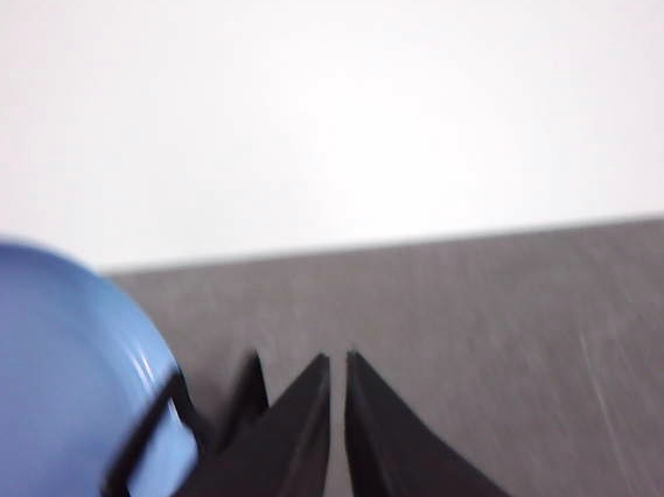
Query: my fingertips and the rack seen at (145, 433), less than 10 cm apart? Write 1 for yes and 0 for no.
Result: 0
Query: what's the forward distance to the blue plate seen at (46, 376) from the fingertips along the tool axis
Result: 0.174 m
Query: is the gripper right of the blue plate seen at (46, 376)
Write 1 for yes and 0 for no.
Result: 1
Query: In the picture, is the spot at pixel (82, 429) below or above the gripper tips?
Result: below
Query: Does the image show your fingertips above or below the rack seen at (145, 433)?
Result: above
